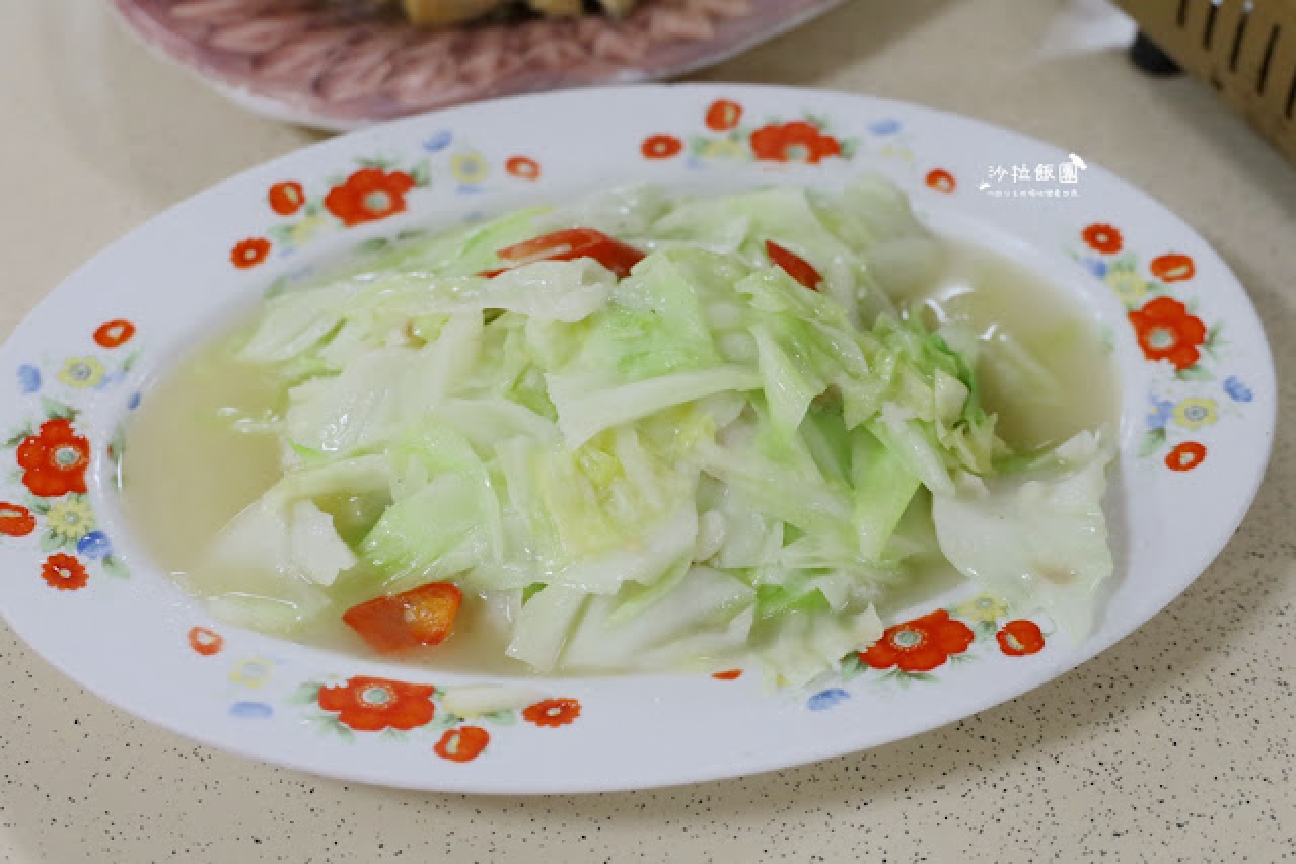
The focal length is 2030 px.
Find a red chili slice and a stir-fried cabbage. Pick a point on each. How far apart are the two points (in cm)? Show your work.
Red chili slice: pixel (572, 250), depth ≈ 48.4 cm
Stir-fried cabbage: pixel (648, 441), depth ≈ 44.7 cm
Gap across the image ≈ 4.9 cm
Depth gap = 48.4 - 44.7 = 3.7 cm
Total distance = sqrt(gap across the image^2 + depth gap^2) = sqrt(4.9^2 + 3.7^2) = 6.1 cm
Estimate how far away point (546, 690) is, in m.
0.42
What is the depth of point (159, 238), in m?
0.52
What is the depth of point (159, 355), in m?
0.50
